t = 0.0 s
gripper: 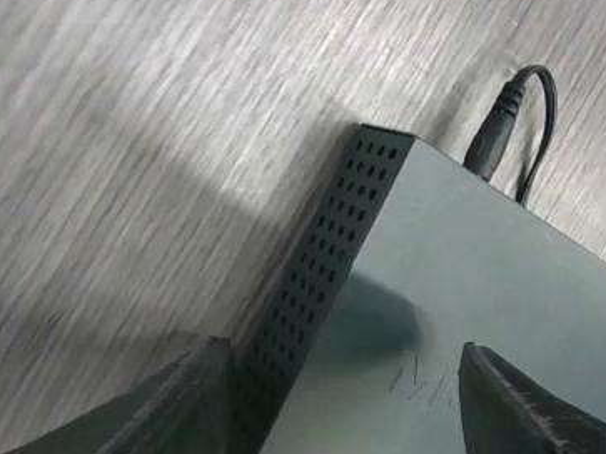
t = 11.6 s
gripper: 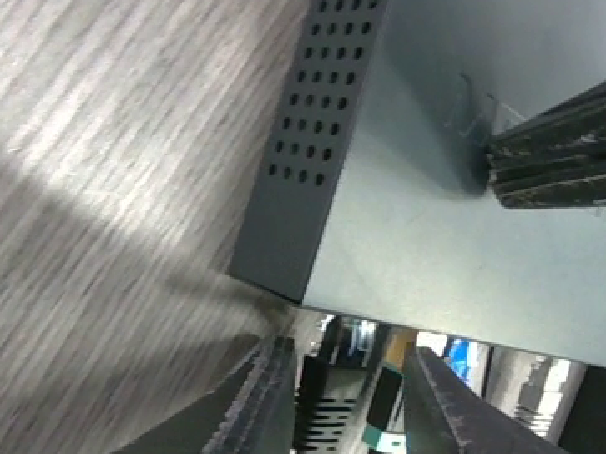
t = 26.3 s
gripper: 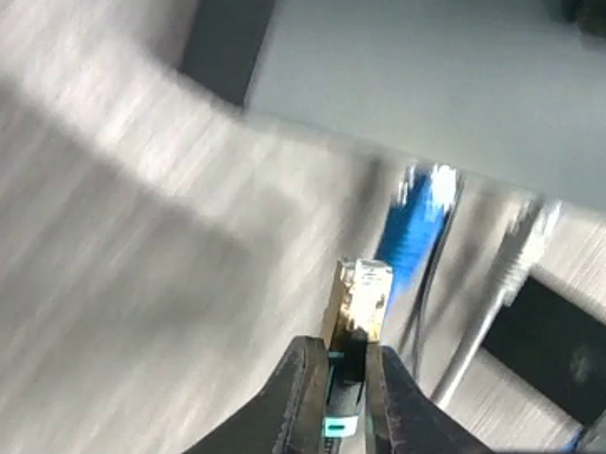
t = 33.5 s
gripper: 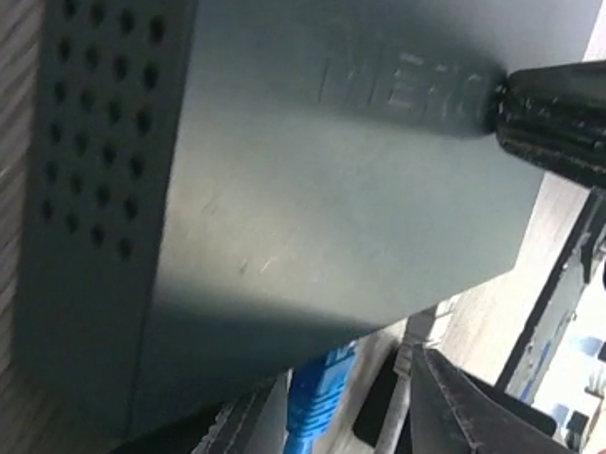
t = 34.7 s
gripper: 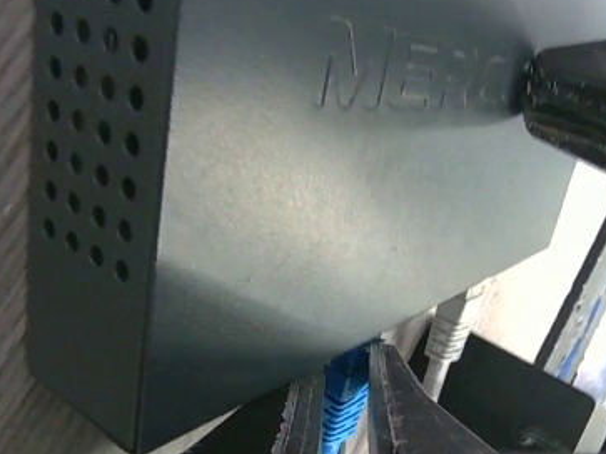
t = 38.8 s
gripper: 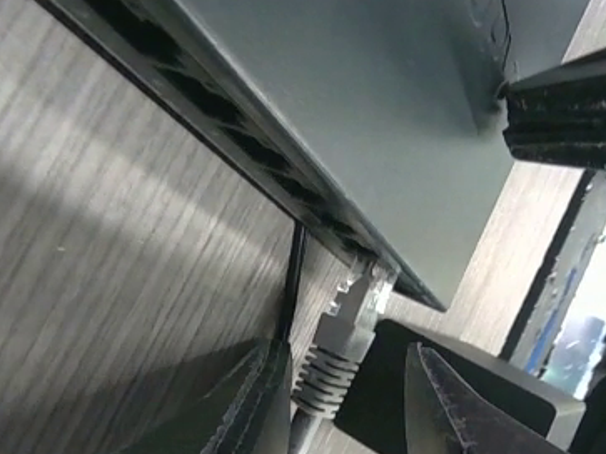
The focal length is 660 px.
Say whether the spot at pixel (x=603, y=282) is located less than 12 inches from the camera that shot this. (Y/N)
N
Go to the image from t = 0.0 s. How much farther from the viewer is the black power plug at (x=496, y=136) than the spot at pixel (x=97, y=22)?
1.1 inches
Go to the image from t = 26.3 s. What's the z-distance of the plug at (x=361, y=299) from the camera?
5.8 inches
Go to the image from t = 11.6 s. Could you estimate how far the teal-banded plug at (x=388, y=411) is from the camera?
6.3 inches
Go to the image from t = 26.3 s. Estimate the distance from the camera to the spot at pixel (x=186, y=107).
5.4 inches
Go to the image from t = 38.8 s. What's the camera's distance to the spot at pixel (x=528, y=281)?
14.2 inches
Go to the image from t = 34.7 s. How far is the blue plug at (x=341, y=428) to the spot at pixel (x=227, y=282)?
2.9 inches
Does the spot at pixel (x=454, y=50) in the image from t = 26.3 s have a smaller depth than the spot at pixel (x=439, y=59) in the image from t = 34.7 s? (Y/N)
N
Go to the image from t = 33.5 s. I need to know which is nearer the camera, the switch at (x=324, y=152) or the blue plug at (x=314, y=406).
The switch
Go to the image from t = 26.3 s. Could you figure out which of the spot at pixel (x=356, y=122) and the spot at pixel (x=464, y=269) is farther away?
The spot at pixel (x=464, y=269)
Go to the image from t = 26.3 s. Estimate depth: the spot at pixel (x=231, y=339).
6.7 inches
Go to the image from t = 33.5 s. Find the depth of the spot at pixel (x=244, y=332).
3.7 inches
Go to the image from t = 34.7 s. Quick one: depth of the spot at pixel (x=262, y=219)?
3.4 inches
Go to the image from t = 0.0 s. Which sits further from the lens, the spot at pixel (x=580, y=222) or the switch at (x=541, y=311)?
The spot at pixel (x=580, y=222)
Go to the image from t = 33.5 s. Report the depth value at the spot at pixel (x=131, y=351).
3.1 inches
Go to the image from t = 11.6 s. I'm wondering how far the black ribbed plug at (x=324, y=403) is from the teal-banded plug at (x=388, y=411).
1.1 inches
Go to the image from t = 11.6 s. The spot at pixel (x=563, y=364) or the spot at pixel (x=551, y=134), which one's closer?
The spot at pixel (x=551, y=134)
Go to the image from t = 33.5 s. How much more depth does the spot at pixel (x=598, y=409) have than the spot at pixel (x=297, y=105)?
36.0 inches
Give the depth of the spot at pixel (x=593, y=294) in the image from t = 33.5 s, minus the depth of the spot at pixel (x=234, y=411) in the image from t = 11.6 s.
21.1 inches
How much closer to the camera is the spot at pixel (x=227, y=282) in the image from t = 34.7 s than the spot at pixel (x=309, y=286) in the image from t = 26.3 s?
3.8 inches
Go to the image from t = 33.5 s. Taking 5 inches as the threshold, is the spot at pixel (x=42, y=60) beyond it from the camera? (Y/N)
N
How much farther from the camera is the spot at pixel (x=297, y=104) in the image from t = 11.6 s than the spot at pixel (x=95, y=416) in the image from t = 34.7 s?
1.9 inches
